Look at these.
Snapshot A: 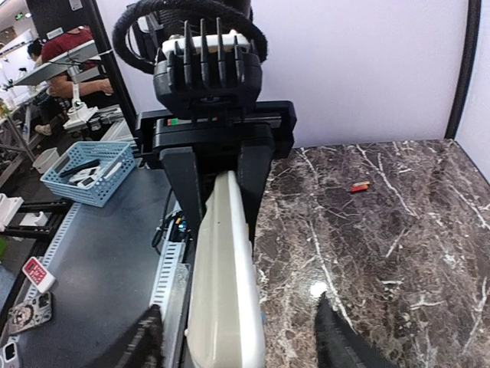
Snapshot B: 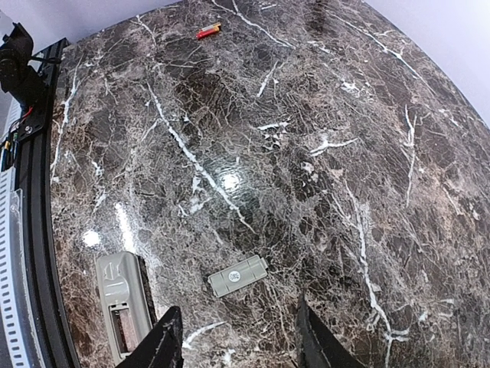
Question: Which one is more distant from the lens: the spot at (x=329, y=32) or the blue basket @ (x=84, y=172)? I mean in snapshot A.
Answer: the blue basket @ (x=84, y=172)

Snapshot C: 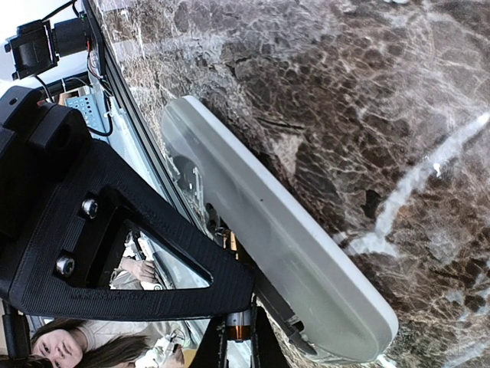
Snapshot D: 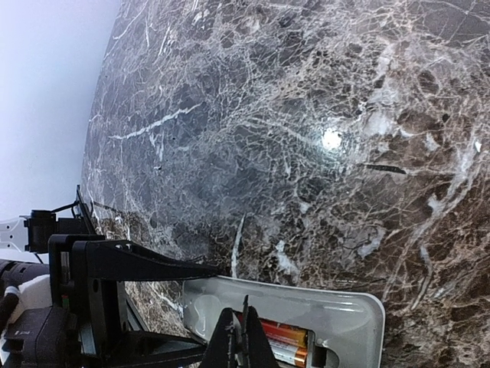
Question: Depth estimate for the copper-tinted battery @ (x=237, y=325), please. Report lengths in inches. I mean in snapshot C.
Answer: 3.3 inches

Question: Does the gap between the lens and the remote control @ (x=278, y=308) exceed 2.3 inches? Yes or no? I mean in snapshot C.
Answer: yes

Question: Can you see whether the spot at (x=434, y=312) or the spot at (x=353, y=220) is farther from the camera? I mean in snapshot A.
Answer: the spot at (x=353, y=220)

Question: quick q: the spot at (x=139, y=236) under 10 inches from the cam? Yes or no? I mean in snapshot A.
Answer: no

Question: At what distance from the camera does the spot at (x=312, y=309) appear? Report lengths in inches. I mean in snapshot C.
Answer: 3.0 inches

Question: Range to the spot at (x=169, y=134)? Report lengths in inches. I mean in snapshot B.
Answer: 12.9 inches

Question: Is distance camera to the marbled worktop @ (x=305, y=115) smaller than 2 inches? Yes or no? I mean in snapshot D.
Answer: no

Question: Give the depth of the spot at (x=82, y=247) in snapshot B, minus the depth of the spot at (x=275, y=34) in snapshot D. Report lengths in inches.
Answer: 5.0 inches

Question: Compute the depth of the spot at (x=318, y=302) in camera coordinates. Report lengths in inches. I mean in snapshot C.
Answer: 2.8 inches

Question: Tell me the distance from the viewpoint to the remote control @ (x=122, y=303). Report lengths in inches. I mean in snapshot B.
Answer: 8.8 inches

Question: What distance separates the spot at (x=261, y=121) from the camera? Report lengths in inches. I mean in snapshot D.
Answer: 5.8 inches

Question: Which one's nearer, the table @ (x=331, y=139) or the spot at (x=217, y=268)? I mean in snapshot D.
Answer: the table @ (x=331, y=139)

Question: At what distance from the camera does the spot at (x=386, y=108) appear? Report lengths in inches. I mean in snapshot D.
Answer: 3.7 inches

